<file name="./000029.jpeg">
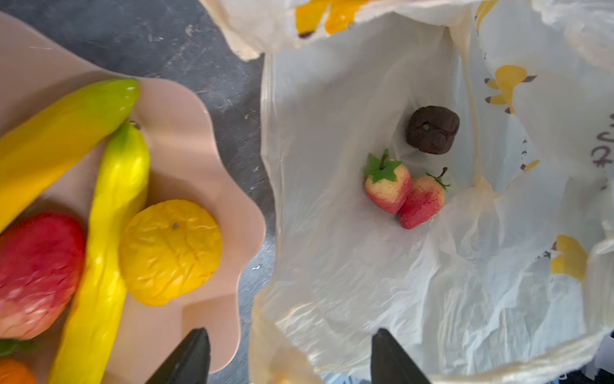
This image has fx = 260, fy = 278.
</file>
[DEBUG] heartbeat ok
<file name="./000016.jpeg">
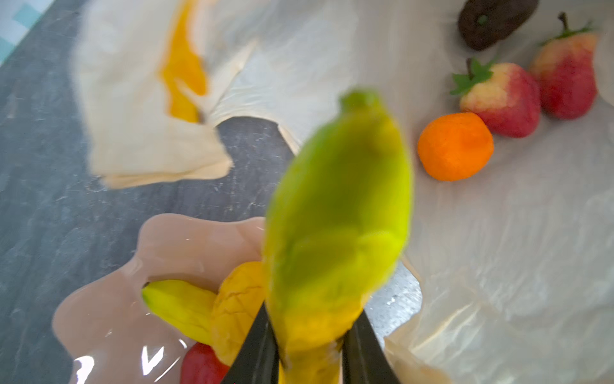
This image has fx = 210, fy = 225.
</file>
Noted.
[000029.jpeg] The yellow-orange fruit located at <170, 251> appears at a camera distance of 15.6 centimetres.
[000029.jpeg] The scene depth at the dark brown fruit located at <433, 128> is 34.8 centimetres.
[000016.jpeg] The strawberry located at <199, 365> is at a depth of 18.3 centimetres.
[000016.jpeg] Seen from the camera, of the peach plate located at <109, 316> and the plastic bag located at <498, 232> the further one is the plastic bag.
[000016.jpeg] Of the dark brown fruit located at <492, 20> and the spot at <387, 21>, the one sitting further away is the spot at <387, 21>.
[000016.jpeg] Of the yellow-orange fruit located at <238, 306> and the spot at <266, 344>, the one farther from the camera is the yellow-orange fruit located at <238, 306>.
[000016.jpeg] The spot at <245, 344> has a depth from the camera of 6.5 centimetres.
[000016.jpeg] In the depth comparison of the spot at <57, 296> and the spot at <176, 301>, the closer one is the spot at <176, 301>.
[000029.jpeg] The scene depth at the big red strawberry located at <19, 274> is 14.2 centimetres.
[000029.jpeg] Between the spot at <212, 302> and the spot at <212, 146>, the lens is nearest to the spot at <212, 146>.
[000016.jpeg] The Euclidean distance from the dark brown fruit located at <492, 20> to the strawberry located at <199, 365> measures 39.9 centimetres.
